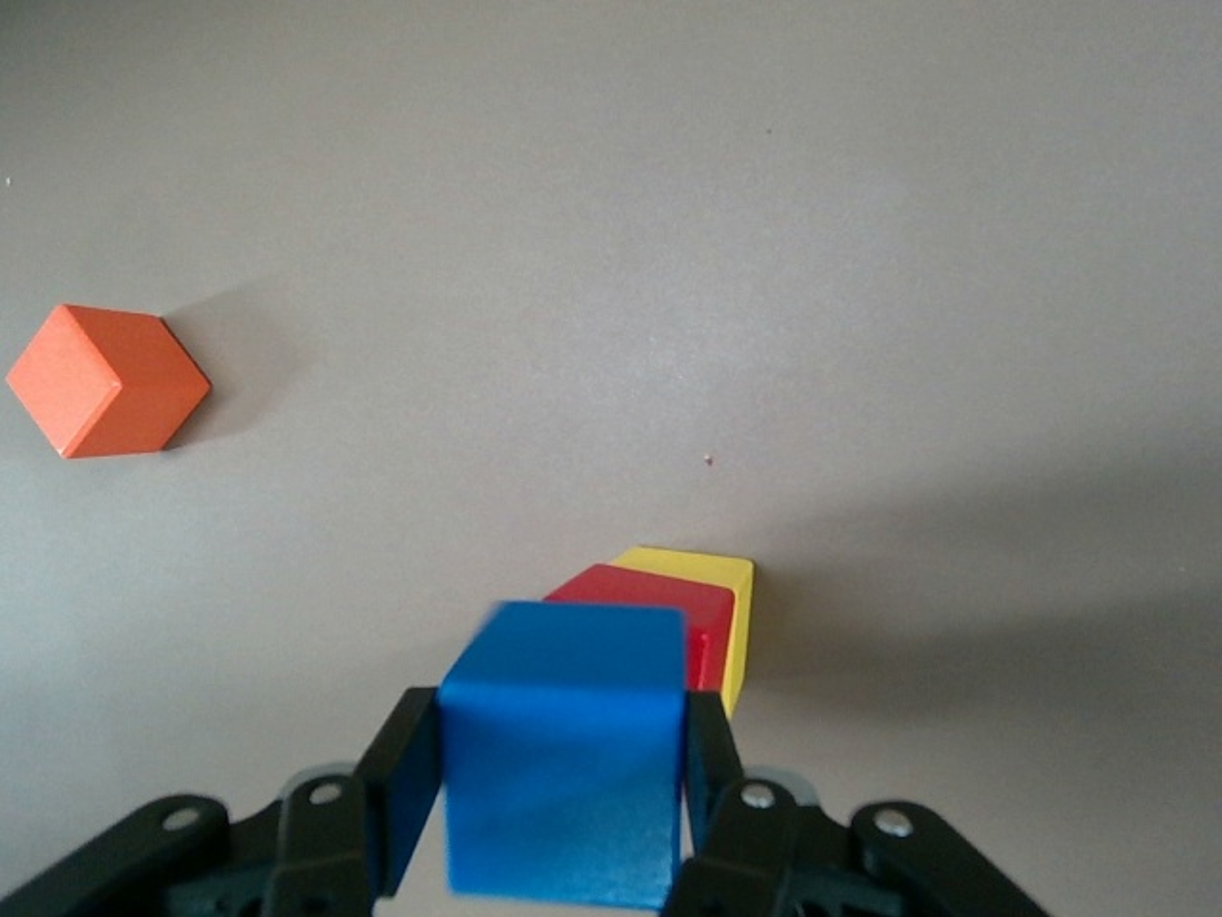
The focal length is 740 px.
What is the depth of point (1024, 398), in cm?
25.4
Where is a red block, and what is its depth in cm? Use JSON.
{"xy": [707, 606], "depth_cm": 21.2}
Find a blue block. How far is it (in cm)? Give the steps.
Location: (562, 698)
Edge pixels: (443, 749), (680, 758)
Apparent size = sqrt((680 - 443)^2 + (758 - 749)^2) = 237 px
Real size: about 4.6 cm
Depth = focal length * real size / apparent size = 740 * 4.6 / 237 = 14.4 cm
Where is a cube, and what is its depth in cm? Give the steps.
Location: (107, 383)
Edge pixels: (54, 312), (157, 449)
Apparent size = sqrt((157 - 54)^2 + (449 - 312)^2) = 171 px
Real size: about 7.3 cm
Depth = focal length * real size / apparent size = 740 * 7.3 / 171 = 31.6 cm
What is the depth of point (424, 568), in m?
0.327
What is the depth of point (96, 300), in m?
0.371
